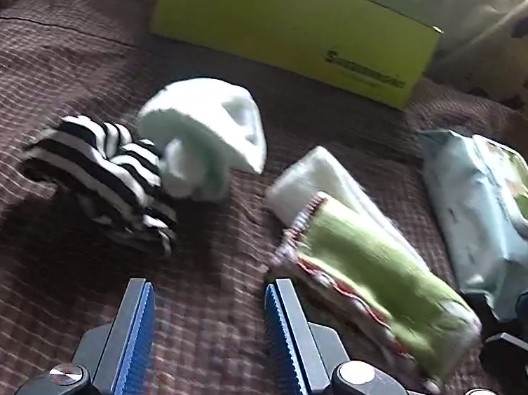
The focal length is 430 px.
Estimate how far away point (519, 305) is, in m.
0.163
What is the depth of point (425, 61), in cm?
38.9
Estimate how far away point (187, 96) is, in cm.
23.2
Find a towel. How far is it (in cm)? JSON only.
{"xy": [206, 128], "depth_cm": 21.9}
